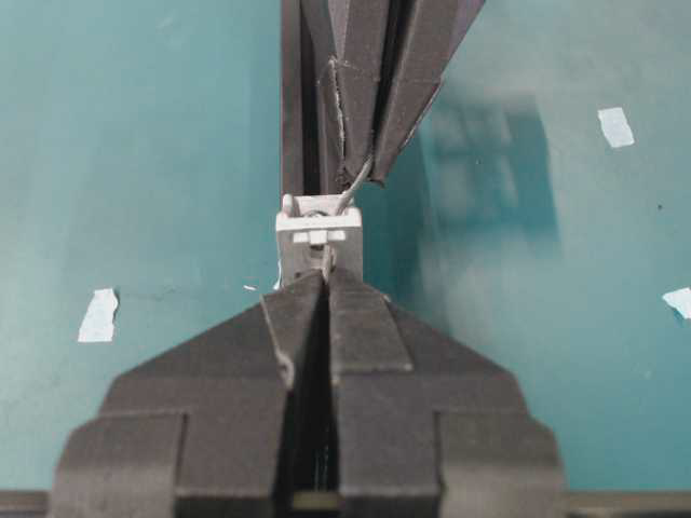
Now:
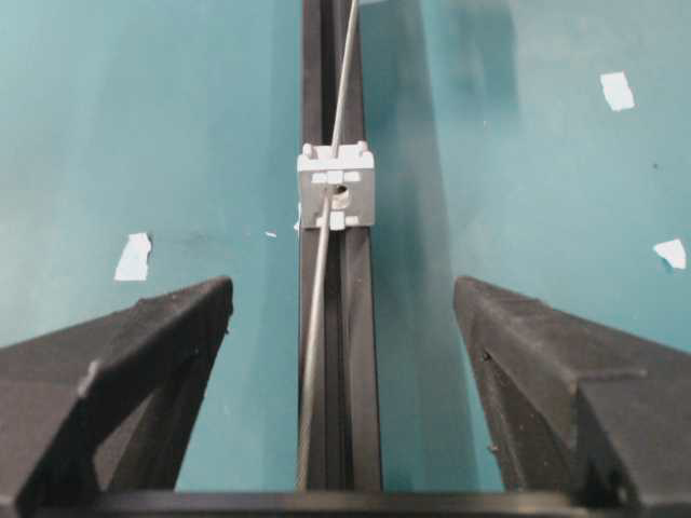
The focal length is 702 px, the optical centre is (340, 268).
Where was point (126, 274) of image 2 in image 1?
[91, 335]
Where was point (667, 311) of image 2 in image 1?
[680, 368]
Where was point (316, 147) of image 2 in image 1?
[298, 197]
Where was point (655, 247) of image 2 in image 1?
[665, 296]
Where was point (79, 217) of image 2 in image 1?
[40, 270]
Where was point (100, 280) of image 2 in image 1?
[62, 341]
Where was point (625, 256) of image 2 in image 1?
[632, 307]
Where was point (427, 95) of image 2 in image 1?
[415, 133]
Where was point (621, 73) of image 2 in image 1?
[620, 108]
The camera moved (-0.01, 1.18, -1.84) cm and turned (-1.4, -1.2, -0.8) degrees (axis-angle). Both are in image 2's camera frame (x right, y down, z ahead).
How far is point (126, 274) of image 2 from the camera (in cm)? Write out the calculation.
Match in image 1: (91, 335)
Lens distortion: small
With the camera's turn undone = (91, 335) rotated by (1.4, 1.2, 0.8) degrees = (107, 314)
Parallax in y = 314 - 274 = 40 px
Pixels from centre = 314 - 268 = 46 px
Depth = (focal length * move down - pixels from centre * move ahead) / parallax = (702 * 1.18 - 46 * (-1.84)) / 40 = (828.36 - (-84.64)) / 40 = 913 / 40 = 22.8 cm
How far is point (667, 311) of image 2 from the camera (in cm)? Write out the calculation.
Match in image 1: (680, 368)
Lens distortion: small
With the camera's turn undone = (680, 368) rotated by (1.4, 1.2, 0.8) degrees = (696, 356)
Parallax in y = 356 - 311 = 45 px
Pixels from centre = 356 - 268 = 88 px
Depth = (focal length * move down - pixels from centre * move ahead) / parallax = (702 * 1.18 - 88 * (-1.84)) / 45 = (828.36 - (-161.92)) / 45 = 990.28 / 45 = 22.0 cm
